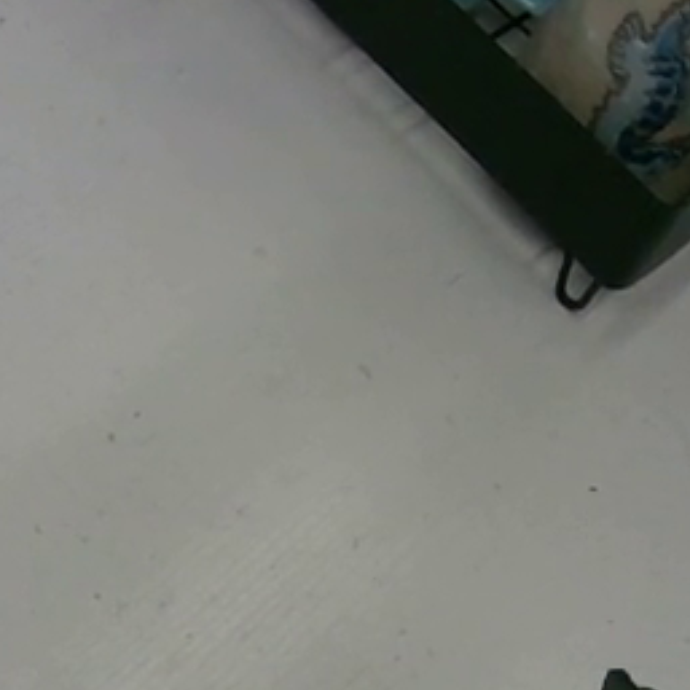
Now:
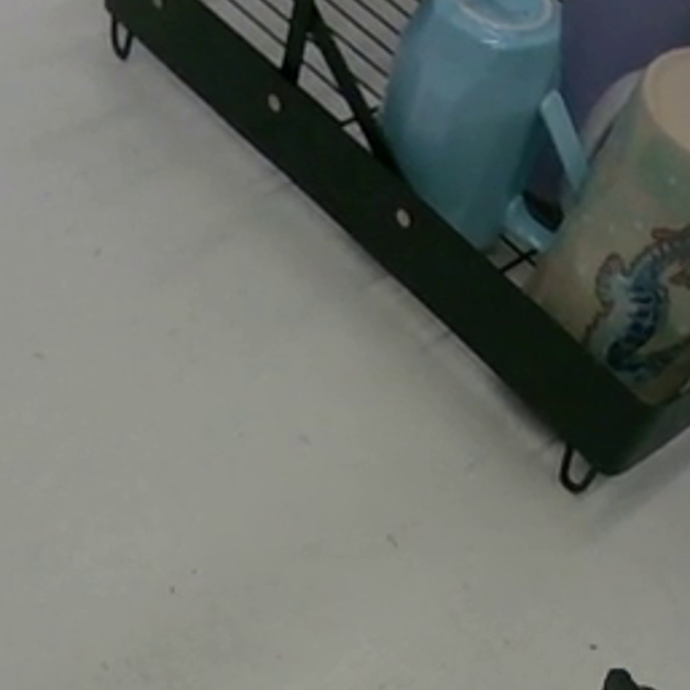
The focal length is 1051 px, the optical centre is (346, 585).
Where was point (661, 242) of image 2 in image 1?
out of view
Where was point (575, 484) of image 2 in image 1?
[574, 301]
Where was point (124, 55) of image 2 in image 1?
out of view
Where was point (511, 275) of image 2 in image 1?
[503, 43]
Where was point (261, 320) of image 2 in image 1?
[204, 105]
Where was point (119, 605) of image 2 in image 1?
[51, 457]
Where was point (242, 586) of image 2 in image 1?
[194, 430]
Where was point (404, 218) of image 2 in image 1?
out of view
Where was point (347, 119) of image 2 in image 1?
out of view
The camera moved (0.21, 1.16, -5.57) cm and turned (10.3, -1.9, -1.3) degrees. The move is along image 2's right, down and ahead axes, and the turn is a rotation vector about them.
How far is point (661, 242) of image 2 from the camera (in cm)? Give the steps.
Match in image 1: out of view, so can't triangulate
Depth ≈ 41.1 cm
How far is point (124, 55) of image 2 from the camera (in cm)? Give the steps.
Match in image 1: out of view, so can't triangulate
Depth ≈ 59.6 cm
